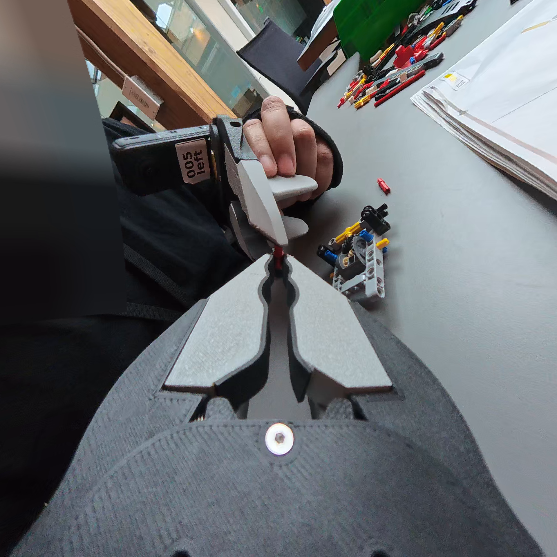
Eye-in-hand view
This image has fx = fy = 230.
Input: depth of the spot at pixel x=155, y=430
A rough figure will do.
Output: 5 cm
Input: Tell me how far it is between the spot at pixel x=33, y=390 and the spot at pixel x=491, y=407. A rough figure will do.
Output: 30 cm
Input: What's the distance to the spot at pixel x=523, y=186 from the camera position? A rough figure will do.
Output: 13 cm
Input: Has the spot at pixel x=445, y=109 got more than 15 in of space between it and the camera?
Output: No
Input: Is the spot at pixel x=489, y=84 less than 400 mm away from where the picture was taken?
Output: Yes
